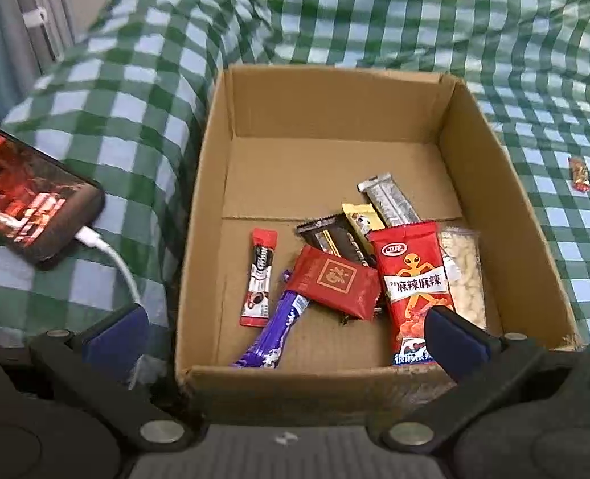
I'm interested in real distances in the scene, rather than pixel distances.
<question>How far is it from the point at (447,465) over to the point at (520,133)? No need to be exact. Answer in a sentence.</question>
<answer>From the point at (447,465) to the point at (520,133) it is 0.65 m.</answer>
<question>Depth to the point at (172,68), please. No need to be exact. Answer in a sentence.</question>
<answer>The range from the camera to the point at (172,68) is 0.41 m.</answer>
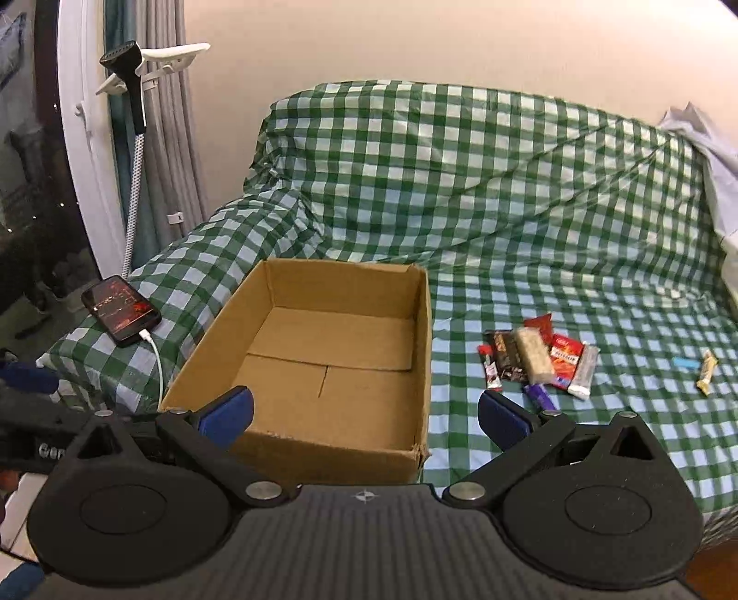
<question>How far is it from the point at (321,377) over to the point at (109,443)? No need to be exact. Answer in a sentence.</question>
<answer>From the point at (321,377) to the point at (109,443) it is 0.43 m.</answer>
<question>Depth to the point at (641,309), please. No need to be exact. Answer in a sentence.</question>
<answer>The range from the camera to the point at (641,309) is 0.63 m.</answer>
